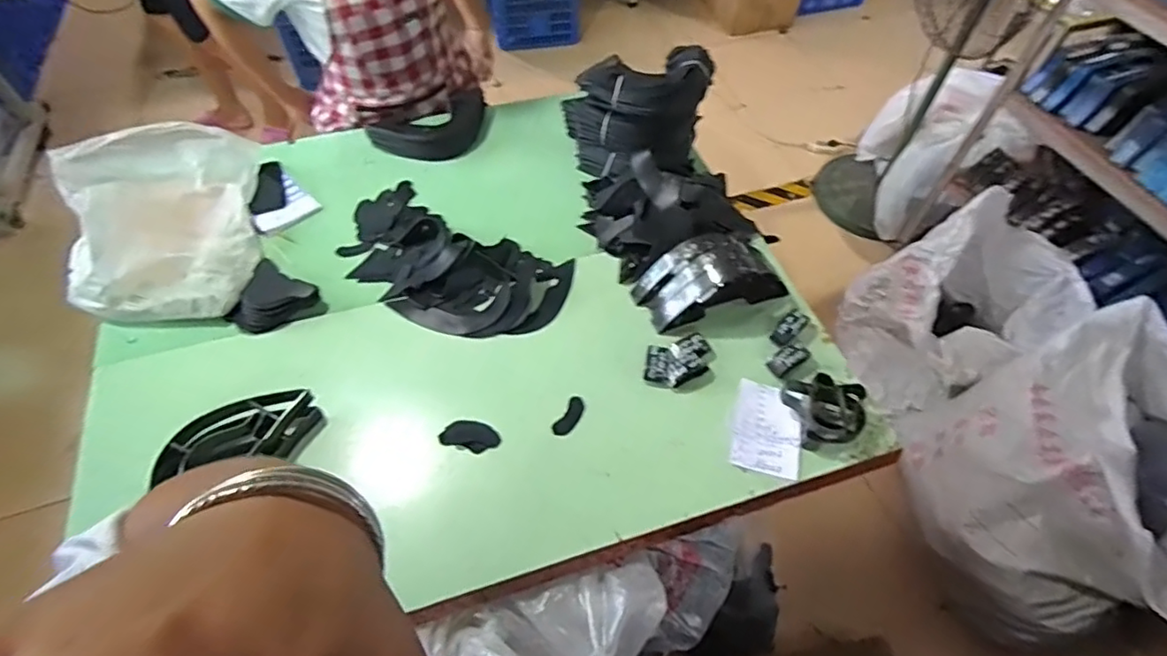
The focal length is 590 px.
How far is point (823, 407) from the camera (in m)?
0.902
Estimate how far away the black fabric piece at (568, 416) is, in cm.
93.9
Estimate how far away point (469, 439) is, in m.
0.907
